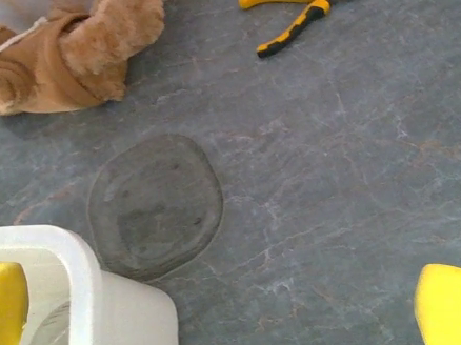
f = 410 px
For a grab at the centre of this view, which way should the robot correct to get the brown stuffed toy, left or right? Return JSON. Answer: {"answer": "left"}
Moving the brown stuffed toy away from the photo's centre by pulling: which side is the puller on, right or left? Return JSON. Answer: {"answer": "left"}
